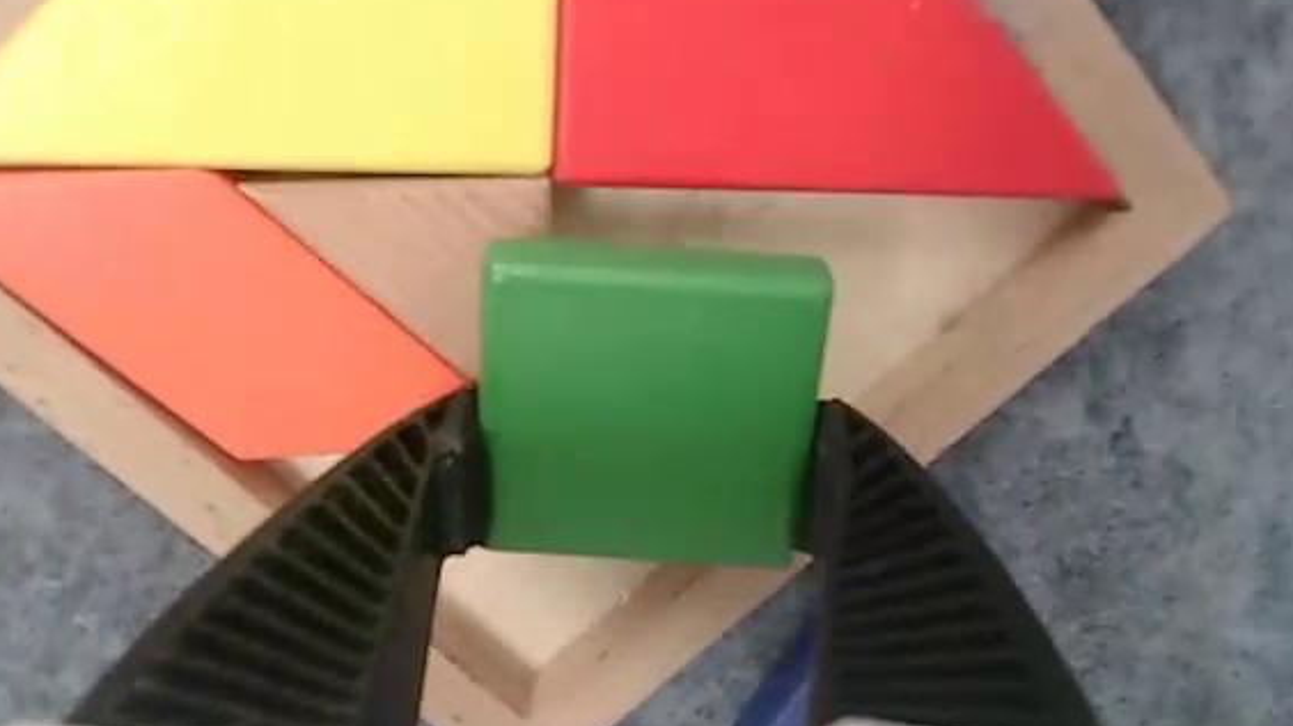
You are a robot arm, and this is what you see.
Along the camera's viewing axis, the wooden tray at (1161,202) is 13 cm out.
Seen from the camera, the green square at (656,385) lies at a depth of 11 cm.
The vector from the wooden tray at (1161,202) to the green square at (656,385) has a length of 7 cm.
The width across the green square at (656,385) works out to 4 cm.
